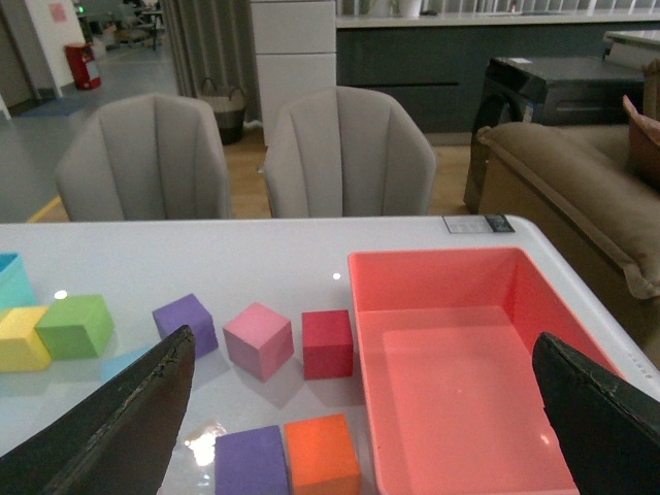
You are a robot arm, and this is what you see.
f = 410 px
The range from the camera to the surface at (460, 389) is five hundred two millimetres.
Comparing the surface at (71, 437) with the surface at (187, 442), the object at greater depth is the surface at (187, 442).
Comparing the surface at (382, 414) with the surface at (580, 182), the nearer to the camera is the surface at (382, 414).
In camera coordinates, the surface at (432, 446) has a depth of four hundred thirty-eight millimetres.
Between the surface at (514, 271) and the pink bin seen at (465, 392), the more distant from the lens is the surface at (514, 271).
